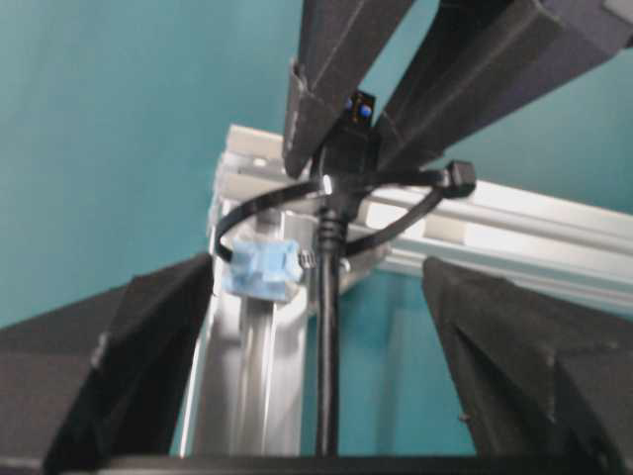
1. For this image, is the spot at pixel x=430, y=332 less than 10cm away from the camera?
no
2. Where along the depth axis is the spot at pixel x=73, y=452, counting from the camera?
6.7cm
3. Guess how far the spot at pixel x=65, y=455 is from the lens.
6.5cm
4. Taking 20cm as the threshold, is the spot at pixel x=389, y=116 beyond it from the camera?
no
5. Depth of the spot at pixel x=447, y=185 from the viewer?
15.3cm
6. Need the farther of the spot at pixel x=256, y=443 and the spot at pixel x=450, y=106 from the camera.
the spot at pixel x=256, y=443
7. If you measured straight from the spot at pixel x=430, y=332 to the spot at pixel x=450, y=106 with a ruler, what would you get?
11.8cm
